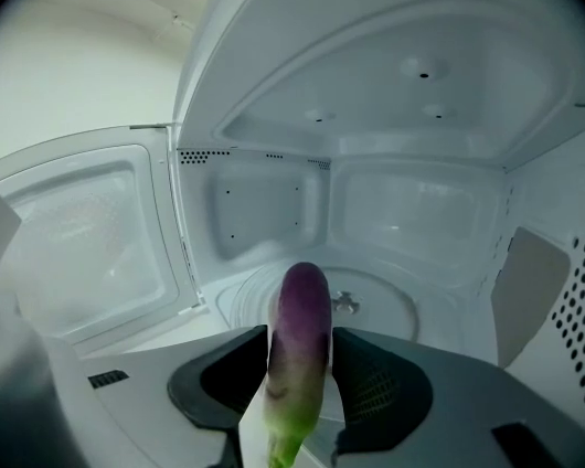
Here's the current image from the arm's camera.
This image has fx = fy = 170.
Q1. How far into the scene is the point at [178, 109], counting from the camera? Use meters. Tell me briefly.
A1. Somewhere near 0.123 metres.

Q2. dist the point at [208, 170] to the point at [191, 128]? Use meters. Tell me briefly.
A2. Straight line: 0.083 metres.

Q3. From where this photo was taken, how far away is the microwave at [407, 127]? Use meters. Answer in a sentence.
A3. That's 0.149 metres.

